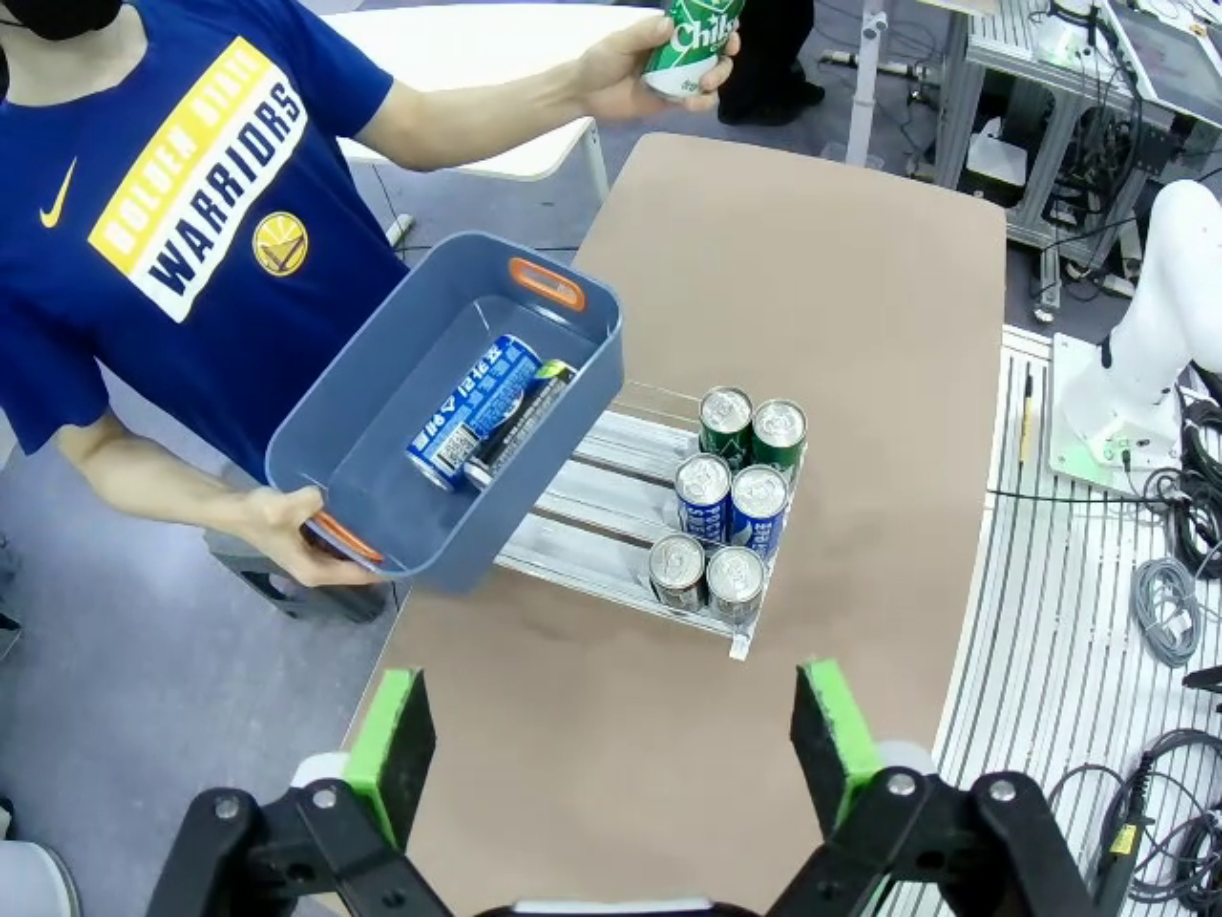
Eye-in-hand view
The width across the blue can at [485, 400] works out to 0.048 meters.
